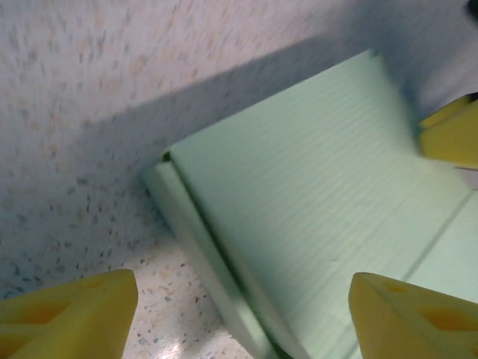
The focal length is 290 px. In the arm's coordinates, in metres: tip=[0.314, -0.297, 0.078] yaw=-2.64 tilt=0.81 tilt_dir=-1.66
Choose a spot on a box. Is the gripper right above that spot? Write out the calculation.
Box: at (314, 194)
Where the gripper would land: (212, 276)
Error right in the image ≈ 0.040 m
Error up in the image ≈ 0.033 m
Image right, in the arm's axes = (cos(yaw), sin(yaw)) = (cos(-2.64), sin(-2.64)) = (-0.877, -0.481)
Image up, in the arm's axes = (-sin(yaw), cos(yaw)) = (0.481, -0.877)
Move = error right × image right + error up × image up = 0.040 × (-0.877, -0.481) + 0.033 × (0.481, -0.877) = (-0.019, -0.048) m
Goal = tip + move = (0.314, -0.297) + (-0.019, -0.048) = (0.295, -0.345) m
Length of the move = √((-0.019)² + (-0.048)²) = 0.052 m
Lined up (within 0.02 m)? 0.052 ≥ 0.02, so no
